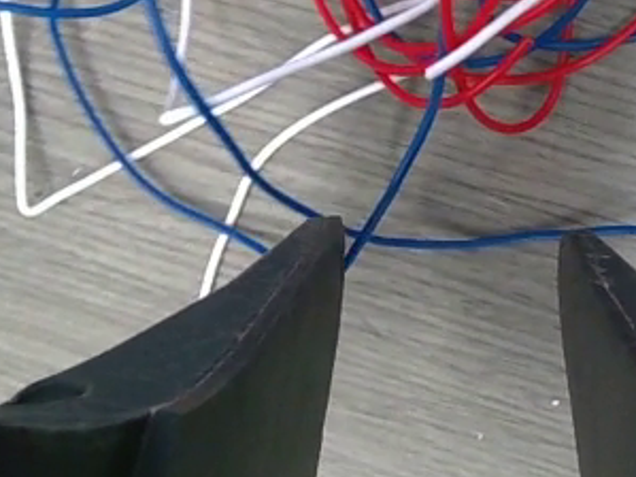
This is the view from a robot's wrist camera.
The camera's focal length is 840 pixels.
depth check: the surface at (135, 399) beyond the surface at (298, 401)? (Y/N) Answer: N
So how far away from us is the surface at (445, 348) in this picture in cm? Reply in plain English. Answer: Looks like 18.1 cm.
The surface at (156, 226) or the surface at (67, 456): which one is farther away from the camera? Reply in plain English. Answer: Probably the surface at (156, 226).
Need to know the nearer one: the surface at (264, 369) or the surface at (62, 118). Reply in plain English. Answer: Closer: the surface at (264, 369)
